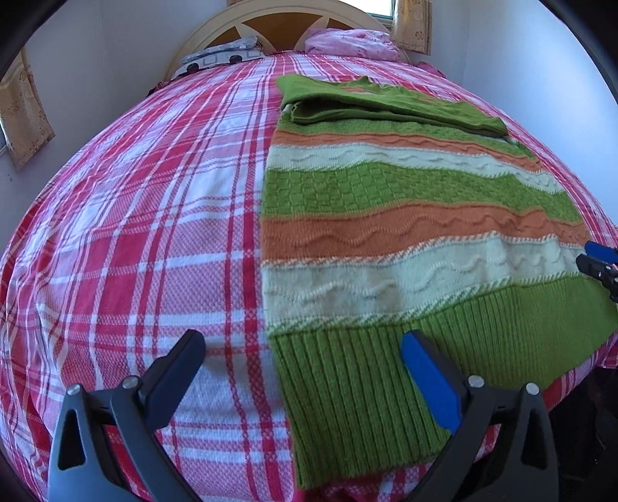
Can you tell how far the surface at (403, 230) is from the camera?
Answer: 0.133 m
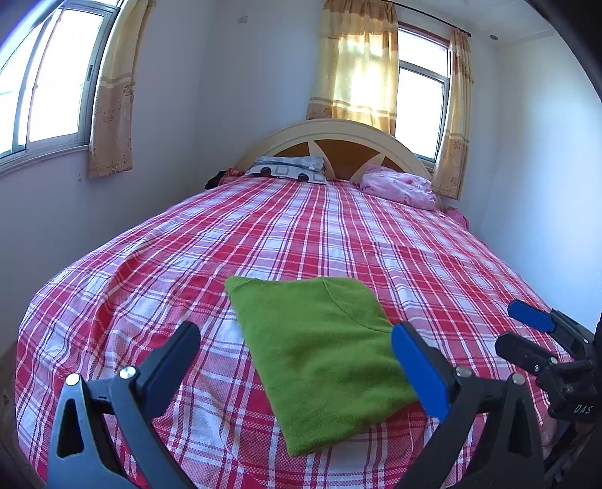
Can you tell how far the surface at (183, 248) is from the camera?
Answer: 0.500 m
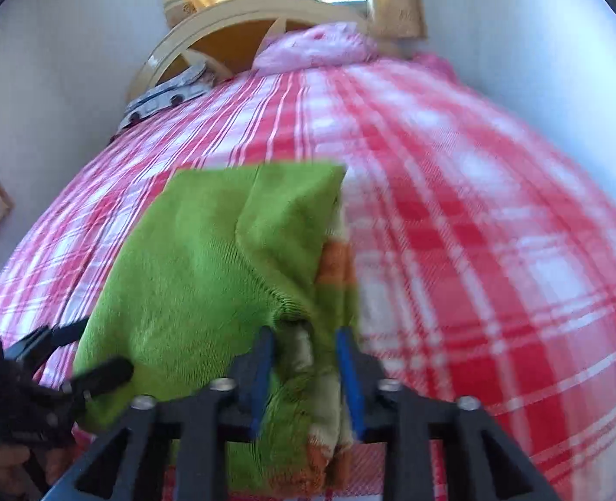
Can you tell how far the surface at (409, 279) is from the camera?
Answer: 0.178 m
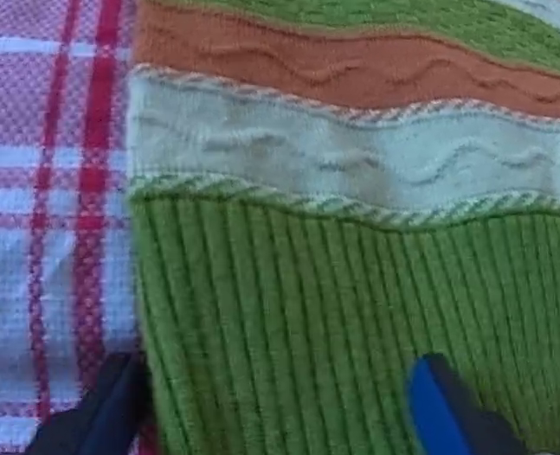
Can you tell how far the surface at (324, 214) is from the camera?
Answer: 0.130 m
